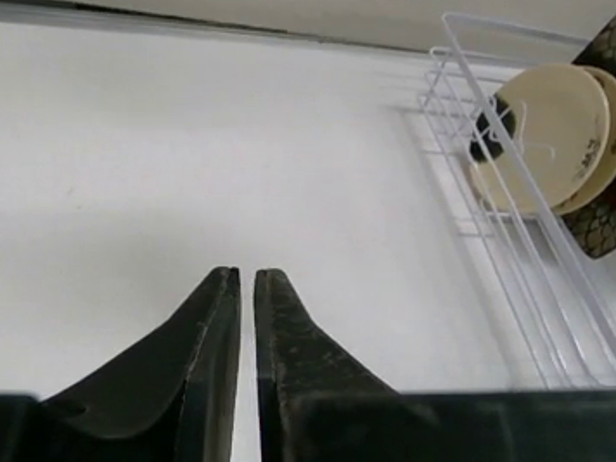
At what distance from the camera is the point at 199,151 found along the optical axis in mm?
592

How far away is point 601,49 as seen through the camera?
0.660 m

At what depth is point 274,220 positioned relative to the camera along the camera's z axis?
57.1cm

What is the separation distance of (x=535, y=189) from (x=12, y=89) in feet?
1.523

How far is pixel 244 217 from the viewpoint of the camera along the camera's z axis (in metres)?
0.562

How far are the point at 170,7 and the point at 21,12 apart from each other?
15.7cm

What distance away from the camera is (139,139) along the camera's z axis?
0.577 m

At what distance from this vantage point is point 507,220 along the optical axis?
2.237 ft

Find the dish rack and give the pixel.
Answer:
[613,326]

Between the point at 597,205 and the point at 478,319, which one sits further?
the point at 597,205

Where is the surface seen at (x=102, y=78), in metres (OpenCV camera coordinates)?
(-0.190, -0.141, 0.611)

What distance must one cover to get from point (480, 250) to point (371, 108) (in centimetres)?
19.5

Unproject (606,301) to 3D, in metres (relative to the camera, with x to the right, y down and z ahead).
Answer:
(0.281, 0.066, 0.655)

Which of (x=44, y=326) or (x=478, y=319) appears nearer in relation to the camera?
(x=44, y=326)

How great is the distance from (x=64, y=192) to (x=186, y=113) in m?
0.152

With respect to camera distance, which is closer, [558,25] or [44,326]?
[44,326]

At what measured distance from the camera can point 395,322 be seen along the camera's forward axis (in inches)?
21.60

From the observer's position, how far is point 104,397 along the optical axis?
0.077 meters
